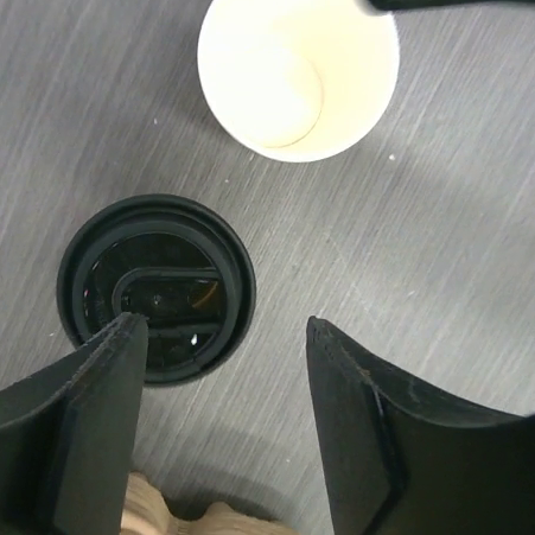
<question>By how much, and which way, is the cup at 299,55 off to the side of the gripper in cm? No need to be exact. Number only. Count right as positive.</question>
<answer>4</answer>
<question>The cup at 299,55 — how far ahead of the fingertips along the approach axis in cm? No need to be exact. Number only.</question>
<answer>20</answer>
